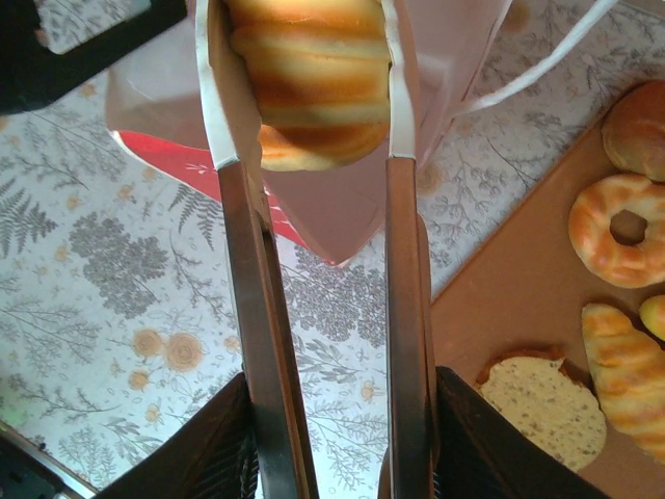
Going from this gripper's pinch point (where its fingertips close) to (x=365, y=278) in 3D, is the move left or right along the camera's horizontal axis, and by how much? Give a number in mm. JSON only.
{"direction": "right", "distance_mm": 29}

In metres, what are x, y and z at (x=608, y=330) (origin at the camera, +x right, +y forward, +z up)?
(0.240, 0.351, -0.067)

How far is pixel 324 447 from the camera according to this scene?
0.389m

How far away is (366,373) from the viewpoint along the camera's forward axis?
39.4cm

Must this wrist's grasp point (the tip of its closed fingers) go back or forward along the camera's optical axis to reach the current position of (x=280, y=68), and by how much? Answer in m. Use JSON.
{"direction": "forward", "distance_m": 0.023}

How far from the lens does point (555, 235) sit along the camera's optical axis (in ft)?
1.279

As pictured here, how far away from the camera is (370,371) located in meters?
0.394

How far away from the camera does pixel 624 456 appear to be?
14.13 inches

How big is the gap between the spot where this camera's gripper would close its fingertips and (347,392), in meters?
0.315

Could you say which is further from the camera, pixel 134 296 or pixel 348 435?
pixel 134 296

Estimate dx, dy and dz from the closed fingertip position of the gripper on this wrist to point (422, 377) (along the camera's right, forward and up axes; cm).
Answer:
(1.6, -1.6, 0.7)

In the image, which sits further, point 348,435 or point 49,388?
point 49,388

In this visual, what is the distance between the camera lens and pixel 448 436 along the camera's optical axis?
0.075 meters

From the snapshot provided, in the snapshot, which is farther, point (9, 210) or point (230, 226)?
point (9, 210)

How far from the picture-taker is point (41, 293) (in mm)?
438

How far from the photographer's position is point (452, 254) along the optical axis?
402 mm

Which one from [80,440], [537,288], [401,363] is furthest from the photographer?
[80,440]

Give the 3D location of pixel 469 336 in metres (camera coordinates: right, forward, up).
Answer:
(0.129, 0.385, -0.079)

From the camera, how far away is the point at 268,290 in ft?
0.285

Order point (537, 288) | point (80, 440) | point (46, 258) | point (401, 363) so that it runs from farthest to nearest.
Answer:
1. point (46, 258)
2. point (80, 440)
3. point (537, 288)
4. point (401, 363)

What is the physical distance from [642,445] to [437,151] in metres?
0.319

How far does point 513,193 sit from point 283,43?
0.348m

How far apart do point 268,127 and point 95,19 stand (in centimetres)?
49.5

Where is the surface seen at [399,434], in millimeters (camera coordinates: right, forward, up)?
(13, 78, -35)

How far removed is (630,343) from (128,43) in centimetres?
41.1

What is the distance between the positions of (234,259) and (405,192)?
4.1cm

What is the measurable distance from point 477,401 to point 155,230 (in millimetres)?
426
